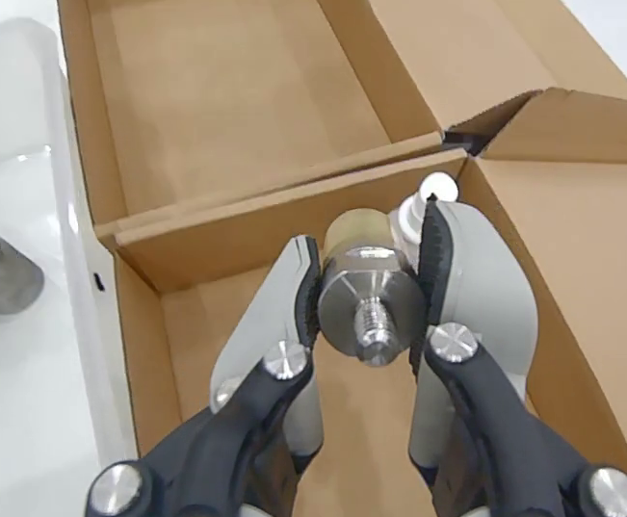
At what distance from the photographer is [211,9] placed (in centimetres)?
43.0

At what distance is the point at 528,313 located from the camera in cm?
9.6

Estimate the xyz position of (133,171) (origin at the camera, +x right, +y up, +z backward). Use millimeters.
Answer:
(-132, 64, -359)

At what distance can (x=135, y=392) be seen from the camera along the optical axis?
0.746 ft

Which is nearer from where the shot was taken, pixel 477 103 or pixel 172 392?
pixel 172 392

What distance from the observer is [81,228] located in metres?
0.237

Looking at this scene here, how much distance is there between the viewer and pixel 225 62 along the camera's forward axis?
1.323 ft

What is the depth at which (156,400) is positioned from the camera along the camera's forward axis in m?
0.252

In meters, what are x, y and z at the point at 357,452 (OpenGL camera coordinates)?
(0.025, -0.114, -0.274)

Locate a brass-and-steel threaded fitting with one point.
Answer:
[360, 306]

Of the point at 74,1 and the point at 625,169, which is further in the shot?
the point at 74,1

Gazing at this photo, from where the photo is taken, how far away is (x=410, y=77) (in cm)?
30.6

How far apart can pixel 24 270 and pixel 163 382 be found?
4.66 inches

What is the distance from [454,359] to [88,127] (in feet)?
0.984

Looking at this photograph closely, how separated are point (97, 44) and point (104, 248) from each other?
24.6 cm

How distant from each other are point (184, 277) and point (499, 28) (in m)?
0.377

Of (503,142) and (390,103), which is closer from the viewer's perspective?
(503,142)

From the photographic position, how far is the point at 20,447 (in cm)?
28.9
